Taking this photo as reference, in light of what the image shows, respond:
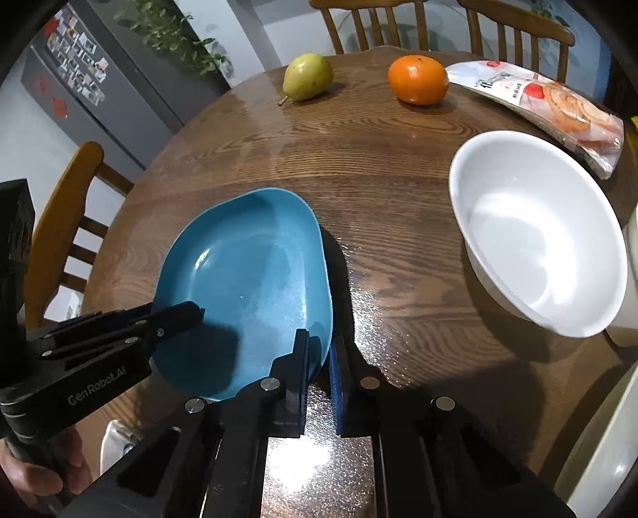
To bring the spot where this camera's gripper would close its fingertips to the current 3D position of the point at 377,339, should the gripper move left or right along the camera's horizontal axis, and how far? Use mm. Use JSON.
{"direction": "right", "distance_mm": 30}

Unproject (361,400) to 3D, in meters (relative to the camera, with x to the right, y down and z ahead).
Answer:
(0.015, 0.042, 0.073)

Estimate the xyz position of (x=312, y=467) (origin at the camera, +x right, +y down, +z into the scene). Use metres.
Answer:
(-0.002, 0.104, 0.101)

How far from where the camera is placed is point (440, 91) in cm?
15.6

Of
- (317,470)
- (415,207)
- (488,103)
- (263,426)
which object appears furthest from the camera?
(488,103)

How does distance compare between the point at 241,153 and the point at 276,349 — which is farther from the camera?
the point at 241,153

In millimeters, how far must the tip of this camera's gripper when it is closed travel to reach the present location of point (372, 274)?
47

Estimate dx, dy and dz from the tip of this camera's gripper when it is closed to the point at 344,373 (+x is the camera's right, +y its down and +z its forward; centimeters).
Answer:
(0.9, 0.1, -4.4)

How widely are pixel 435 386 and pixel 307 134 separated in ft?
0.741

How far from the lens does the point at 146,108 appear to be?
63.4 centimetres

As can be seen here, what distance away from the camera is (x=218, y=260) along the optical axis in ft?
0.567

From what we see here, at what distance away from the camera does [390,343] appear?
0.118 metres

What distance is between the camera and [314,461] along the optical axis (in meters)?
0.103

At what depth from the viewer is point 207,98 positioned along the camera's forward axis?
34.56 inches

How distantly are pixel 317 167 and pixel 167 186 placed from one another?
8.15 inches

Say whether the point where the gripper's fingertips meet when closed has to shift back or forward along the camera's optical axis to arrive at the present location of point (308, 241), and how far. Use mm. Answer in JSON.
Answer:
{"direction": "forward", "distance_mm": 20}

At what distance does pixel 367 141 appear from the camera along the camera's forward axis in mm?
181

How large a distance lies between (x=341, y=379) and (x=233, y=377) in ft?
0.271

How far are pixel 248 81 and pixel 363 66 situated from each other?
0.228m

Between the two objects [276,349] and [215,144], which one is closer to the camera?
[276,349]

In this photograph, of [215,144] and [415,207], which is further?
[215,144]

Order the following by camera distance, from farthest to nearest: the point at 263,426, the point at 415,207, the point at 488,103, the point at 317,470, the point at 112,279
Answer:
1. the point at 112,279
2. the point at 488,103
3. the point at 415,207
4. the point at 317,470
5. the point at 263,426

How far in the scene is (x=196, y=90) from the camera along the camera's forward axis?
2.616 ft

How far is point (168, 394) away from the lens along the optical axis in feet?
0.470

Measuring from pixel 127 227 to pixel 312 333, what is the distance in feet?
1.010

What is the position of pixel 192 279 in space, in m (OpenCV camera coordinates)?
(-0.096, 0.005, 0.172)

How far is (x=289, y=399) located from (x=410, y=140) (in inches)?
7.75
